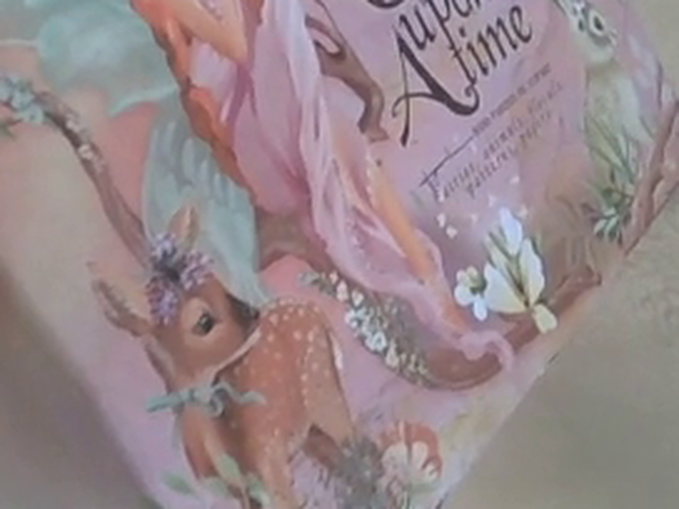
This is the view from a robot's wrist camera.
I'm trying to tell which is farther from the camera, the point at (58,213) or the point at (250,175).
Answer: The point at (250,175)
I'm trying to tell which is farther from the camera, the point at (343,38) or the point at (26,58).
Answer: The point at (343,38)
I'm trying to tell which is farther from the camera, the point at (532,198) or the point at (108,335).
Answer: The point at (532,198)
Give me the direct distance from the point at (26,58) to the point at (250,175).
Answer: 5cm
